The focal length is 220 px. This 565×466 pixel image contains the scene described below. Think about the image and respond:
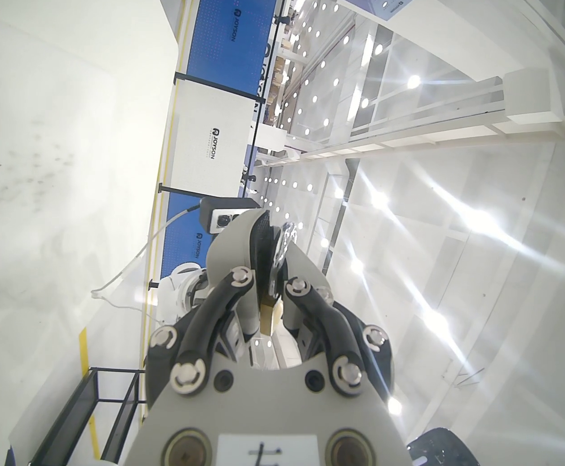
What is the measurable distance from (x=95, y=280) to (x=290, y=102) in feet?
25.65

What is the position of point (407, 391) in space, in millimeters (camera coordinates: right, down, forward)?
(2495, 3166, 4186)

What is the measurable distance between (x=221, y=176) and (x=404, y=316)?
426.3cm

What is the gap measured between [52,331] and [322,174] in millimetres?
6363

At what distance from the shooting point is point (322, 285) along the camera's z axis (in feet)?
0.32

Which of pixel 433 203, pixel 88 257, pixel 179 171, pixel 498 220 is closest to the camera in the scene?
pixel 88 257

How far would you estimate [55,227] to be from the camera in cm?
22.9

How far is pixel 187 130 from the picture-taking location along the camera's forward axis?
258.1cm

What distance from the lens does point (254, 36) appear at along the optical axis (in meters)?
2.37

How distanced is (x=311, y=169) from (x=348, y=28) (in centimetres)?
350.4

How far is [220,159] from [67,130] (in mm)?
2747

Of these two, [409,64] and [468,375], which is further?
[409,64]

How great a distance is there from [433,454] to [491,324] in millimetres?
4222

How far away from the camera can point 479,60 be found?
8.356 feet

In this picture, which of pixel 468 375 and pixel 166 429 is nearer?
pixel 166 429

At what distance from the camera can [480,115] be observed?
352.5cm

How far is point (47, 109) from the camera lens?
0.18 metres

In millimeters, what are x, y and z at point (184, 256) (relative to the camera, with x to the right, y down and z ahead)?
(-1474, 359, 3164)

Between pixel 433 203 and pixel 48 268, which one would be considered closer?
pixel 48 268

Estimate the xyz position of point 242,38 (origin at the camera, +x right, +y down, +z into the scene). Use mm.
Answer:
(-460, -2249, 2355)

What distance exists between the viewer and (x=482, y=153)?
3666 millimetres

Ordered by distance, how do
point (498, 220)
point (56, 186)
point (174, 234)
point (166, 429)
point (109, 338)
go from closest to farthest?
point (166, 429)
point (56, 186)
point (109, 338)
point (174, 234)
point (498, 220)

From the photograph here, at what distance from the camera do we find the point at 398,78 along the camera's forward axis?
13.853ft
